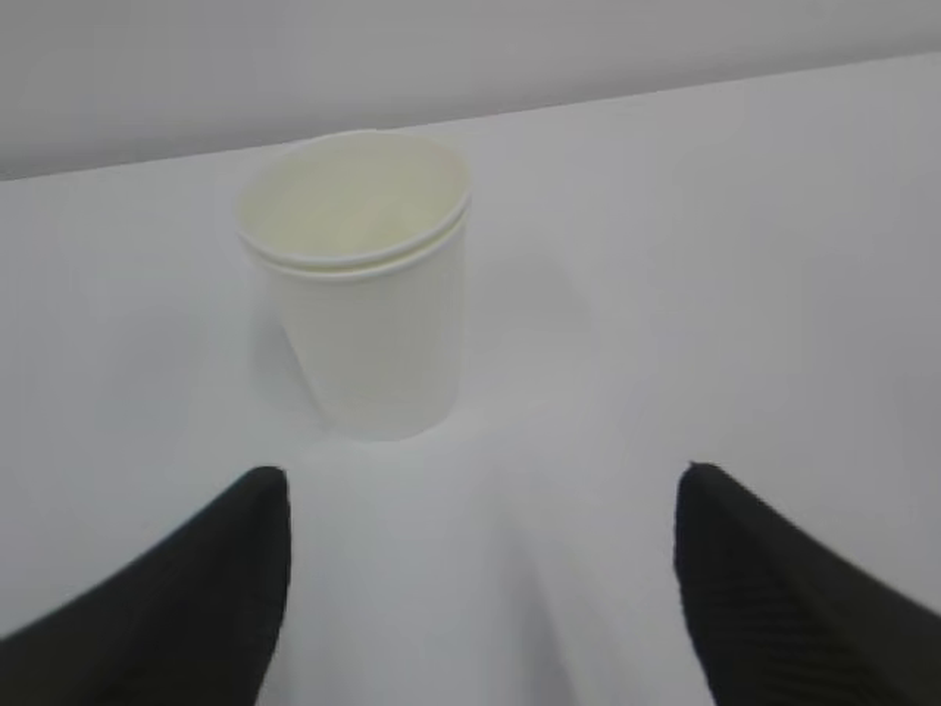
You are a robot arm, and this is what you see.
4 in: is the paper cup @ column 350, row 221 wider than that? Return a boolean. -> false
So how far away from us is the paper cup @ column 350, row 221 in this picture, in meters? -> 0.246 m
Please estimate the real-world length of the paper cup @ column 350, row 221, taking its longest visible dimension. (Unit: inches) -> 4.0 in
